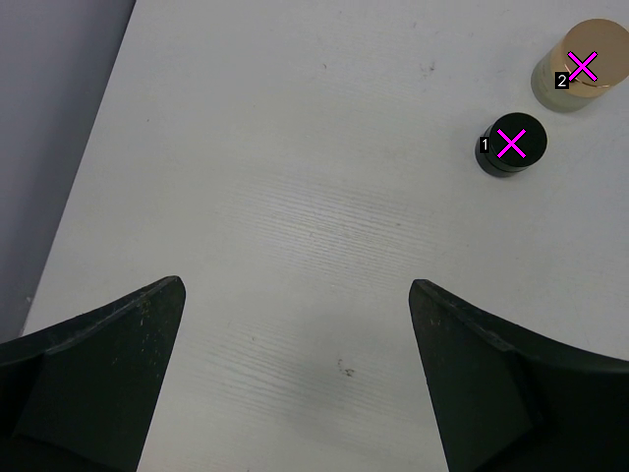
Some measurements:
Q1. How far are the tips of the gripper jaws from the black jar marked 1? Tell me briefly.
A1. It's 23.7 centimeters.

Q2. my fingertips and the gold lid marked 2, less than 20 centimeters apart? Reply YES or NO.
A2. NO.

